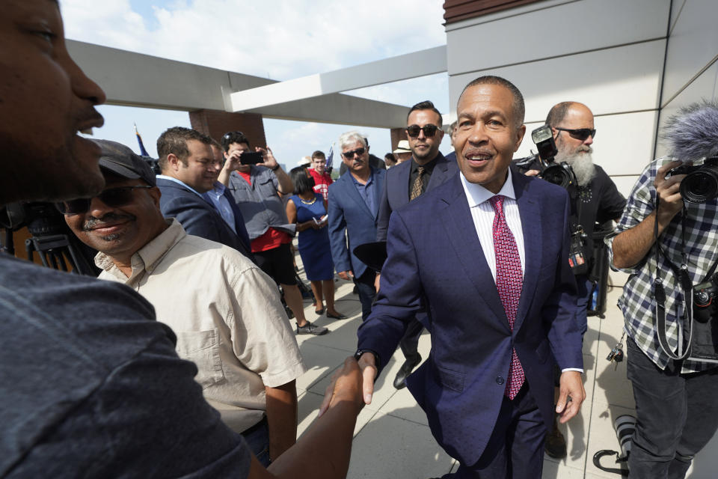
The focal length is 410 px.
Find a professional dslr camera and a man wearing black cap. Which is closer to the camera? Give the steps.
Professional dslr camera: pixel (547, 160), depth: about 159.7 cm
Man wearing black cap: pixel (194, 310), depth: about 95.3 cm
Compare the depths: 95.3 < 159.7
Answer: man wearing black cap
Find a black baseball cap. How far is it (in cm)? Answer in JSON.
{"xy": [124, 162], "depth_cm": 95.8}
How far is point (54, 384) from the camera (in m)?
0.408
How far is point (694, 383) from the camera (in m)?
1.128
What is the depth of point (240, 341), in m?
1.006
